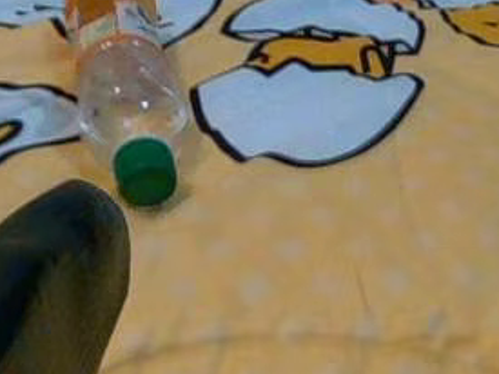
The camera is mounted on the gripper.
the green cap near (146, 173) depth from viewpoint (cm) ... 31.4
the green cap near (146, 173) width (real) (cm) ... 2.5
